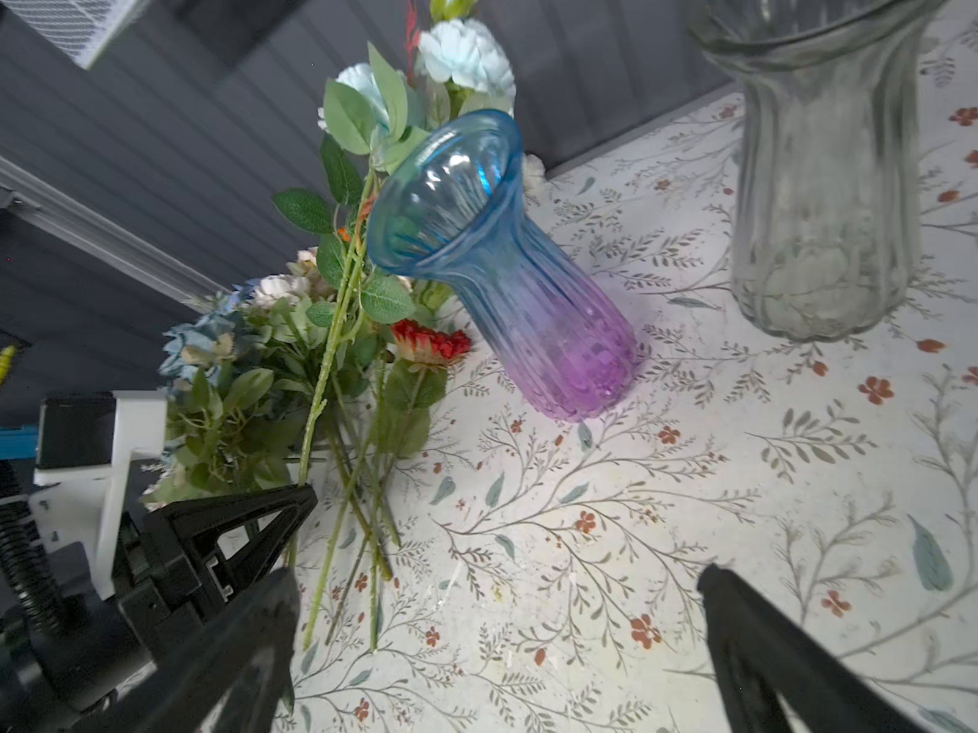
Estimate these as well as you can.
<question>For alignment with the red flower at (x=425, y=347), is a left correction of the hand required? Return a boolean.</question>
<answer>True</answer>
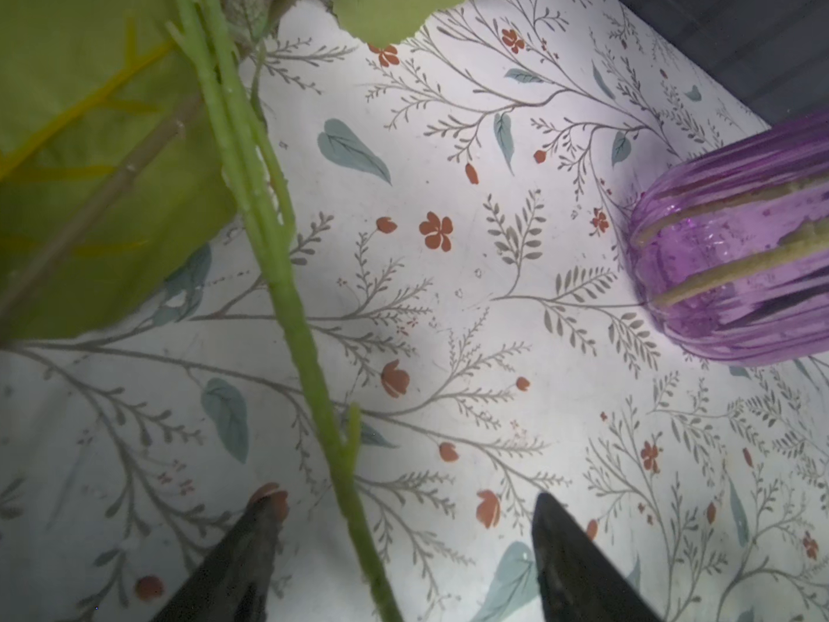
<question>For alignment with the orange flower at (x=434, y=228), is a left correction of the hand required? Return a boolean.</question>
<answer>False</answer>
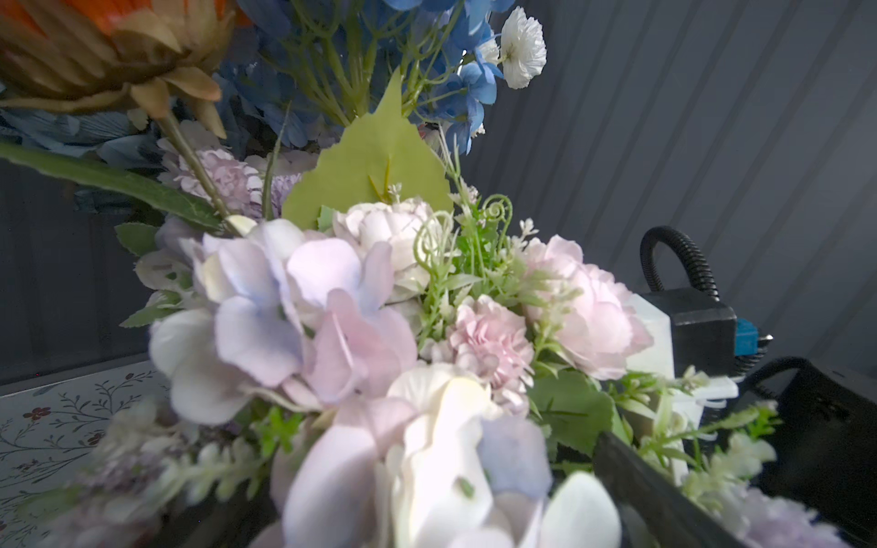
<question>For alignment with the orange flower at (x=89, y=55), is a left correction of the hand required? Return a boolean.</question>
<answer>True</answer>
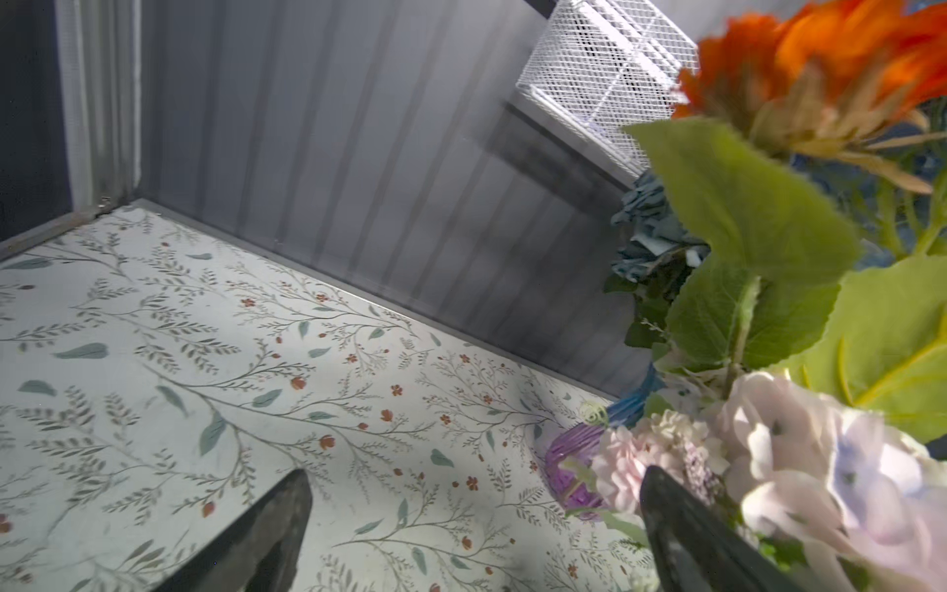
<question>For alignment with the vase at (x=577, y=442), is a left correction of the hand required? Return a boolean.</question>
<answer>False</answer>
